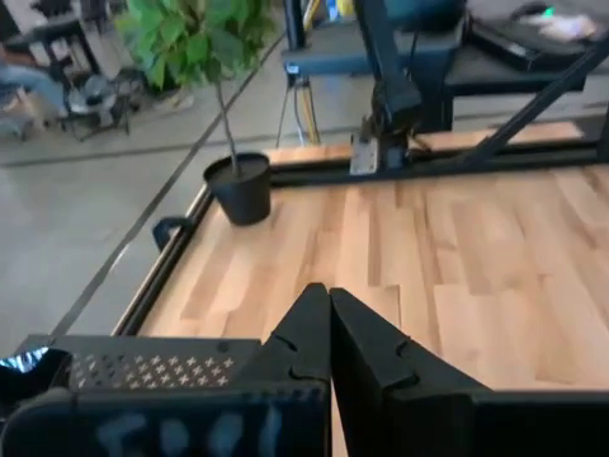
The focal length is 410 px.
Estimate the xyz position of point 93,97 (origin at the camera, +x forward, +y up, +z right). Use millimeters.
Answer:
(3792, 1230, -1981)

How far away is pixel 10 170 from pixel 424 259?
4.115 metres

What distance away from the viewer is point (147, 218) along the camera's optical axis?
2.535 metres

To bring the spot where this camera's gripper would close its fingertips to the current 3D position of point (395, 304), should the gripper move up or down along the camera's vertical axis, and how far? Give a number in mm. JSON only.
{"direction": "down", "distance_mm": 78}

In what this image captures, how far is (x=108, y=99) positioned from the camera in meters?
3.833

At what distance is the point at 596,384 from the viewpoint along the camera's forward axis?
40.7cm

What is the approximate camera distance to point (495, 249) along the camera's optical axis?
22.94 inches

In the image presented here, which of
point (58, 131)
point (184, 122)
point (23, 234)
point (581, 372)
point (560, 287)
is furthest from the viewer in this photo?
point (58, 131)

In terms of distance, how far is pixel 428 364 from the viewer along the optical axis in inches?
2.60

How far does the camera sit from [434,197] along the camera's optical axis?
708 millimetres

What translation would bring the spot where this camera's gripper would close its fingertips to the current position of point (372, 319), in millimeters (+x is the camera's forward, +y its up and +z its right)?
(-24, 1, 6)

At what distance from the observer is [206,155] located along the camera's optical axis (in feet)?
10.339

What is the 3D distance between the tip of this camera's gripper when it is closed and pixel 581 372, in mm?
431

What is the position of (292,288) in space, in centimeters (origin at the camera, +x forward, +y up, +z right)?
(58.8, -8.6, -1.8)

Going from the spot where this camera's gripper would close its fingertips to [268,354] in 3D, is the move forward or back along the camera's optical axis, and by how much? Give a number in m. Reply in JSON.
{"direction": "back", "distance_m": 0.041}

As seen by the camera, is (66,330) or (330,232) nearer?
(330,232)

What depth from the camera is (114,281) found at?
82.02 inches

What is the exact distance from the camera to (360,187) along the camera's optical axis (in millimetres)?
775

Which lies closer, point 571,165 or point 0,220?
point 571,165

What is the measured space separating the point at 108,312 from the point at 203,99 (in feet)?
9.625

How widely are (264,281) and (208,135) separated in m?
3.059

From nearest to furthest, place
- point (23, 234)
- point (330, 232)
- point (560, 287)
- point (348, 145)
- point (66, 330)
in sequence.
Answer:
point (560, 287) < point (330, 232) < point (348, 145) < point (66, 330) < point (23, 234)

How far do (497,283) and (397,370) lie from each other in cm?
52.6

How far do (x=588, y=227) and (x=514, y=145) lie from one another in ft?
0.769

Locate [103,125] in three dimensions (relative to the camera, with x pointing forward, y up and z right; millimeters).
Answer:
(3922, 1000, -1948)

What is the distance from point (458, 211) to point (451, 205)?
2.1cm

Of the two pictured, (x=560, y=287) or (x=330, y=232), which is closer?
(x=560, y=287)
